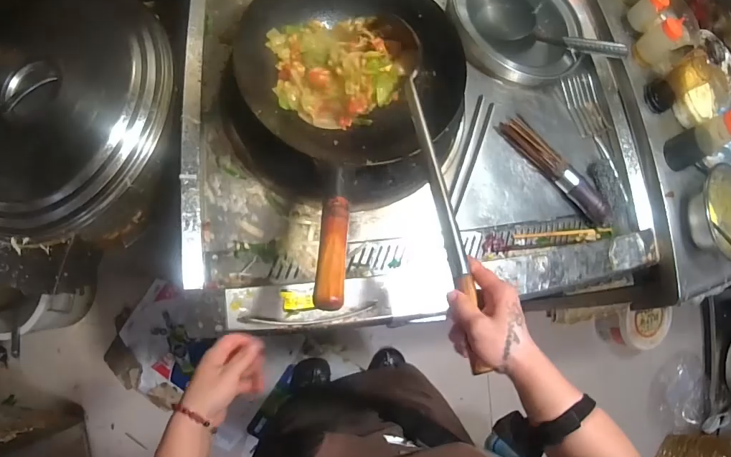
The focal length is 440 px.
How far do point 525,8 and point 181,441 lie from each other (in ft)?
3.308

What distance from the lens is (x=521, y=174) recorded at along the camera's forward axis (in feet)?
2.573

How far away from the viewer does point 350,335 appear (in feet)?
4.624

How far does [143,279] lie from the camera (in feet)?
4.325

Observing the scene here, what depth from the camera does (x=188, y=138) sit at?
0.660 meters

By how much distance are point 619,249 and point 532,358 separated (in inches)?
17.91

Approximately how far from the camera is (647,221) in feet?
2.520

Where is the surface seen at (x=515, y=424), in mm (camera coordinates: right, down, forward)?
(164, 219, 434)

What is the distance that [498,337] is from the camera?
0.429 m

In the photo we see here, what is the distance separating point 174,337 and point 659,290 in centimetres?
133.9

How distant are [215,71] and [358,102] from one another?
0.916 feet

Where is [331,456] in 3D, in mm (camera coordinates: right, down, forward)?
(-23, 186, 325)

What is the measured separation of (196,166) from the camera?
0.662m

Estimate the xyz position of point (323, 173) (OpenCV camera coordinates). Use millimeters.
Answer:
(-55, -72, 581)

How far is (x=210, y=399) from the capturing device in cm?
44.2

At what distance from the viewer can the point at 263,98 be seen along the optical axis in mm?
639
